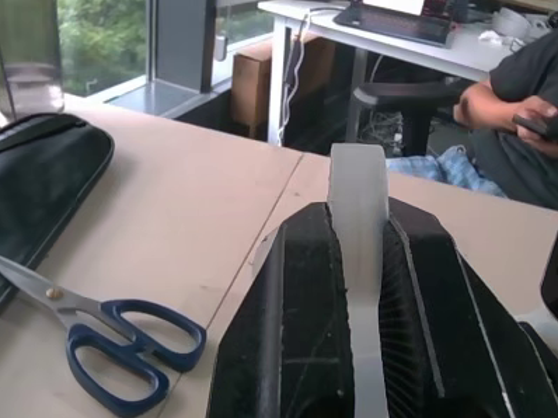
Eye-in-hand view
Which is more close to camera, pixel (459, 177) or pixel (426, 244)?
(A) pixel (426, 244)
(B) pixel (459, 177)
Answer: (A)
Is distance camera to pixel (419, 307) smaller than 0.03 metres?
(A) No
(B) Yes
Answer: (A)
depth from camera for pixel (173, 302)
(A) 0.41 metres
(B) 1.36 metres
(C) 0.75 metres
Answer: (A)
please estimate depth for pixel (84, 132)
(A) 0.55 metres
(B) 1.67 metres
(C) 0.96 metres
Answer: (A)
